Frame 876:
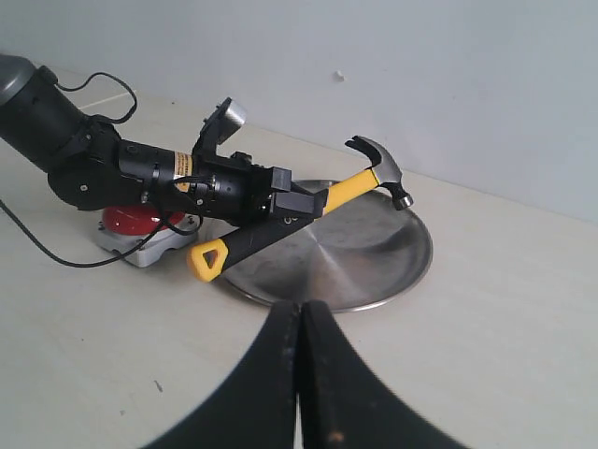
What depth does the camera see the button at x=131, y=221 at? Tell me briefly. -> Around 48.3 centimetres.
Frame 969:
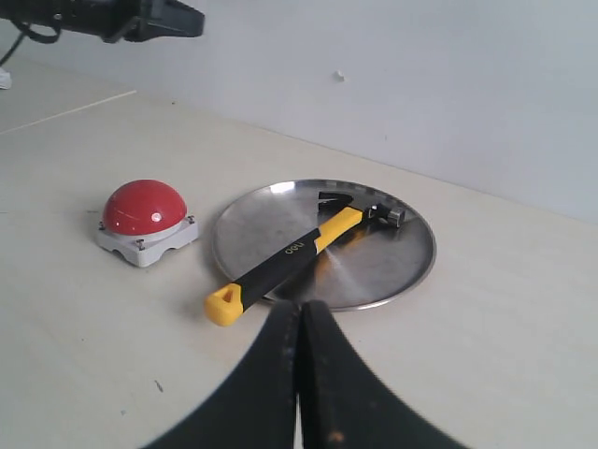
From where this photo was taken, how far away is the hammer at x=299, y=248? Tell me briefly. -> 46.9 centimetres.
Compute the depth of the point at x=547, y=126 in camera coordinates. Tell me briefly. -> Looks like 57.2 centimetres.
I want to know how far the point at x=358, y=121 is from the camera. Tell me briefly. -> 71.6 centimetres, roughly.
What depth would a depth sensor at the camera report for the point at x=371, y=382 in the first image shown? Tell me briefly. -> Estimated at 8.0 centimetres.
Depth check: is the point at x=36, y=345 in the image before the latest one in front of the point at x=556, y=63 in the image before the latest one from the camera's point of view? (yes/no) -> Yes.
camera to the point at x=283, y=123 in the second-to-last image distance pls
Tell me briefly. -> The camera is 80.3 centimetres from the point at x=283, y=123 in the second-to-last image.
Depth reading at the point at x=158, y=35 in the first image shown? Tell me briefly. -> It's roughly 86.9 centimetres from the lens.
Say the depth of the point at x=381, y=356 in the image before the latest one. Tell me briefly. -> About 41.3 centimetres from the camera.
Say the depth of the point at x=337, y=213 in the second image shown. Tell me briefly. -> 58.7 centimetres from the camera.
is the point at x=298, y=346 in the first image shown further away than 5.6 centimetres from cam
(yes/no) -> Yes.
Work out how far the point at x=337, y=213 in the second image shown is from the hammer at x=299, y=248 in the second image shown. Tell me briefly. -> approx 13.2 centimetres
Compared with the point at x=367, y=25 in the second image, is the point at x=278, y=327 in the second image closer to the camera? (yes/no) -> Yes.
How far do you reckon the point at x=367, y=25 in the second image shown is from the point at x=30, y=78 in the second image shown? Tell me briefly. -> Close to 81.9 centimetres.
